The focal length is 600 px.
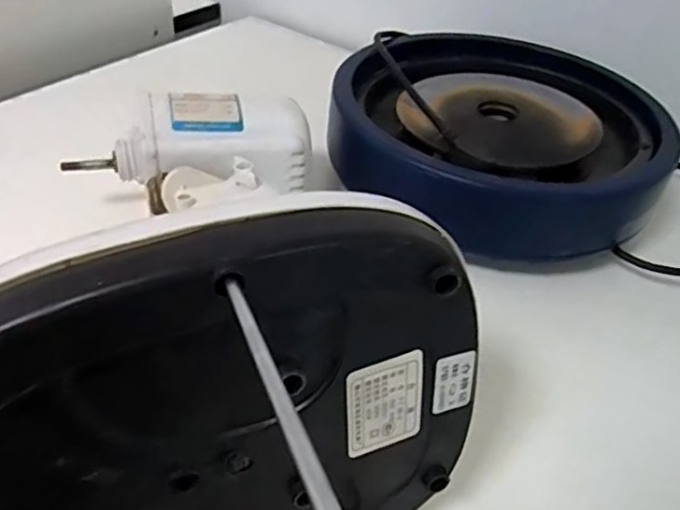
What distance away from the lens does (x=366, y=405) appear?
25.1cm

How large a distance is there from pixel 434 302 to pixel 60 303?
133 millimetres

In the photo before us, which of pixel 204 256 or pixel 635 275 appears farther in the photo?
pixel 635 275

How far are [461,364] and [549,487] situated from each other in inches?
5.72

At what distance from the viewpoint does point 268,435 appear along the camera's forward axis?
0.778 feet

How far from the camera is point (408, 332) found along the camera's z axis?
0.790ft

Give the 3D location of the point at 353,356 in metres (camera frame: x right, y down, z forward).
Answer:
(0.005, 0.040, 0.234)

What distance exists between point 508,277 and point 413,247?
277mm

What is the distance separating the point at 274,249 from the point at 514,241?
0.306 meters

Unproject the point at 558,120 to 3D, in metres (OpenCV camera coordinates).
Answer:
(0.198, -0.121, 0.540)

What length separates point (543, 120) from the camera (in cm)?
54.0

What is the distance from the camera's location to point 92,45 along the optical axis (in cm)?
76.7

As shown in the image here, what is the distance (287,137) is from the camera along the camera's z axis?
463mm

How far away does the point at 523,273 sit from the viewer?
47.6 centimetres

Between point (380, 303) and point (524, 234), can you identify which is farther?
point (524, 234)

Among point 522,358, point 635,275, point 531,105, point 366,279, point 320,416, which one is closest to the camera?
point 366,279

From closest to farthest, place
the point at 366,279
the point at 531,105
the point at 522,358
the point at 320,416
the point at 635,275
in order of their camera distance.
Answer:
the point at 366,279 < the point at 320,416 < the point at 522,358 < the point at 635,275 < the point at 531,105

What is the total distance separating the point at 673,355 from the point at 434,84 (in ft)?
1.051

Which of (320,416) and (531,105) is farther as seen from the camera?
(531,105)

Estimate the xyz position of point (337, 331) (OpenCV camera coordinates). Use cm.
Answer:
(-0.1, 2.9, 22.6)

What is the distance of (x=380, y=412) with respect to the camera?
0.256 m

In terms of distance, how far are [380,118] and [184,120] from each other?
209mm

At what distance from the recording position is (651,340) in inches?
17.93
